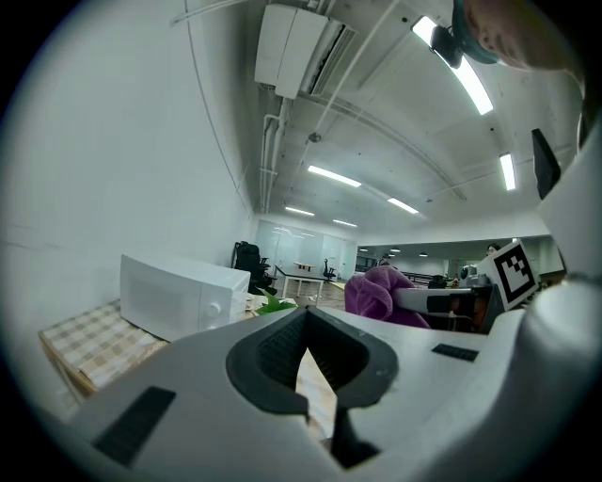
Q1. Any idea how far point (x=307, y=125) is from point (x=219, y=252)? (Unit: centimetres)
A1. 282.3 cm

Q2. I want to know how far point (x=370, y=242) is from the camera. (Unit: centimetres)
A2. Its depth is about 518.3 cm.

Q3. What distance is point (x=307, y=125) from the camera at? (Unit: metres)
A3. Around 2.248 m.

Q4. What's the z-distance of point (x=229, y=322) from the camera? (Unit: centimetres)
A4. About 33.8 cm.

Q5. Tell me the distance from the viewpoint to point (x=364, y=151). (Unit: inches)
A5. The camera is 100.1 in from point (x=364, y=151).

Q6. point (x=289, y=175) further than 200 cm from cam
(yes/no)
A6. yes

